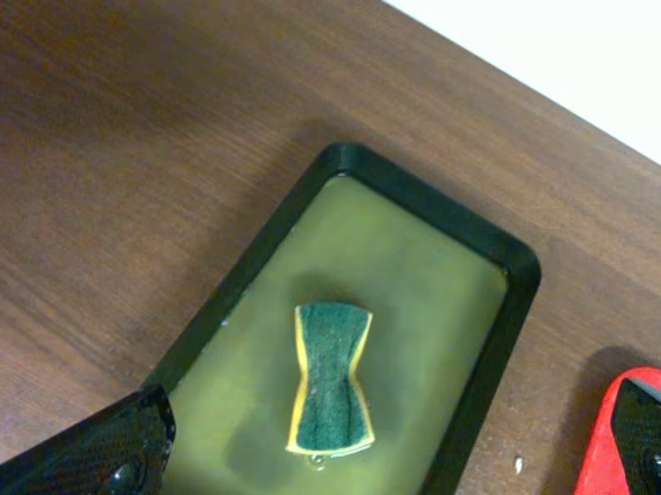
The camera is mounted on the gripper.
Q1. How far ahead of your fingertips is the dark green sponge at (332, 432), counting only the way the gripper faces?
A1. approx. 4.9 inches

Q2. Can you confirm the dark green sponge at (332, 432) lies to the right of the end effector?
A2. no

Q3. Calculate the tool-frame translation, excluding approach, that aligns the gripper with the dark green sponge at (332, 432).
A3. 1.5 inches to the left / 5.9 inches down

